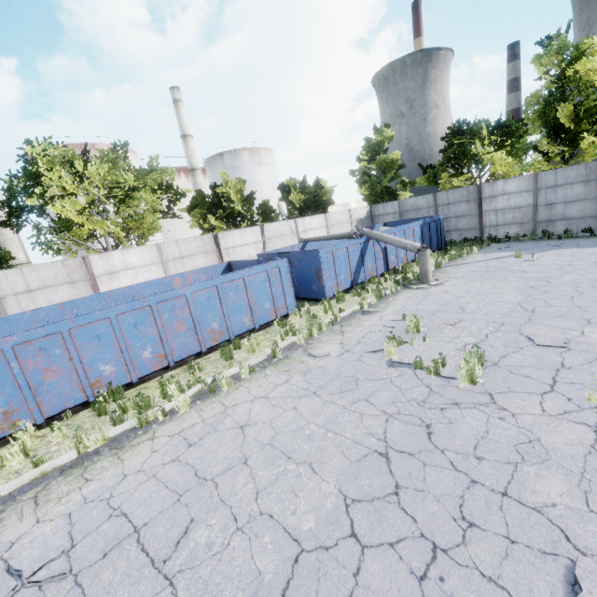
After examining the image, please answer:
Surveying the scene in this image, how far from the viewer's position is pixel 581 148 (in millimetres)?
17547

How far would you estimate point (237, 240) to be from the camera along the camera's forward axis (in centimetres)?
1728

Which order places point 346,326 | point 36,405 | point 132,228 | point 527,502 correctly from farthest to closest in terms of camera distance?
point 132,228, point 346,326, point 36,405, point 527,502

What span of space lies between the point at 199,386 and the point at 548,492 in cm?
651

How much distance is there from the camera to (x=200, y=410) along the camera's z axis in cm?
639

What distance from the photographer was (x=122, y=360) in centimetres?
771

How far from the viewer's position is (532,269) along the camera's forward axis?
12.0 meters

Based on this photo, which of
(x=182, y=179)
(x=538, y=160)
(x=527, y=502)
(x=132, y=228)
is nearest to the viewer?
(x=527, y=502)

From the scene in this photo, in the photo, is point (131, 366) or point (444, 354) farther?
point (131, 366)

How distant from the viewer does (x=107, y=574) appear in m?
3.44

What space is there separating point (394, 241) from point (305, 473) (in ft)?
35.8

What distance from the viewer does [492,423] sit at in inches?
180

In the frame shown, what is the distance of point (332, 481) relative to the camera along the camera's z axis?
4.09 m

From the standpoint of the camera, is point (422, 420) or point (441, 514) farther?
point (422, 420)

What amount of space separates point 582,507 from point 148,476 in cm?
573

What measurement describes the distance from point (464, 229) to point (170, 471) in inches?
889

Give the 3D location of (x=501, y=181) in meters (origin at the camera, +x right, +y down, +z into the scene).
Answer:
(12.70, -7.33, 18.69)

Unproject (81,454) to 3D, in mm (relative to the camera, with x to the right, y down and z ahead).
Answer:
(-4121, 2969, 5672)

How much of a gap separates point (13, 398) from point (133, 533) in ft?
15.6

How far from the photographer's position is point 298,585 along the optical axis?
300cm

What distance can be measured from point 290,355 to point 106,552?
5.26m

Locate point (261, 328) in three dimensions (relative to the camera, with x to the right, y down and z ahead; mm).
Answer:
(-1323, 1089, 10719)

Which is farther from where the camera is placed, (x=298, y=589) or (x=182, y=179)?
(x=182, y=179)
